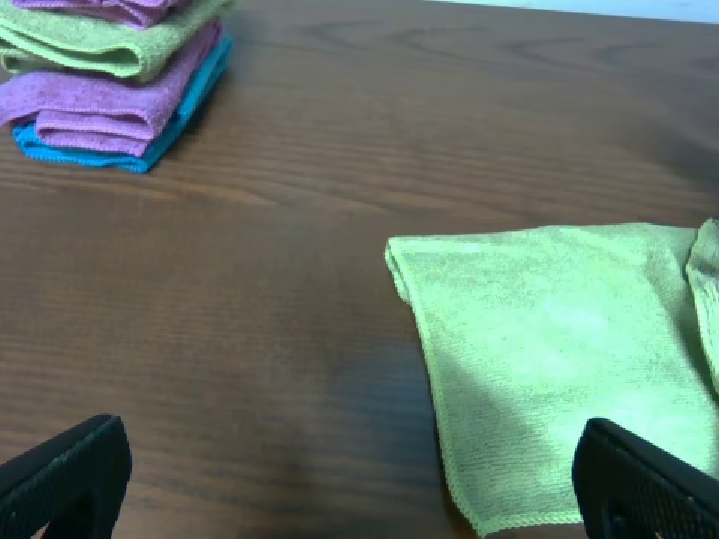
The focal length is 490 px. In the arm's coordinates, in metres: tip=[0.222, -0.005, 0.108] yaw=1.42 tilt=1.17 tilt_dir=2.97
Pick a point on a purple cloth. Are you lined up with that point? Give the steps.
Purple cloth: pixel (99, 113)
Where the gripper would land if lowered vertically: below the picture
Offset right in the picture ≈ -0.152 m
Offset up in the picture ≈ 0.232 m
Picture right, in the arm's axes = (cos(yaw), sin(yaw)) = (cos(1.42), sin(1.42)) = (0.150, 0.989)
Picture up, in the arm's axes = (-sin(yaw), cos(yaw)) = (-0.989, 0.150)
Move = offset right × picture right + offset up × picture up = -0.152 × (0.150, 0.989) + 0.232 × (-0.989, 0.150) = (-0.252, -0.116) m
Goal = tip + move = (0.222, -0.005) + (-0.252, -0.116) = (-0.030, -0.121) m
Distance to move = √((-0.252)² + (-0.116)²) = 0.277 m
Lined up (within 0.02 m)? 0.277 ≥ 0.02, so no
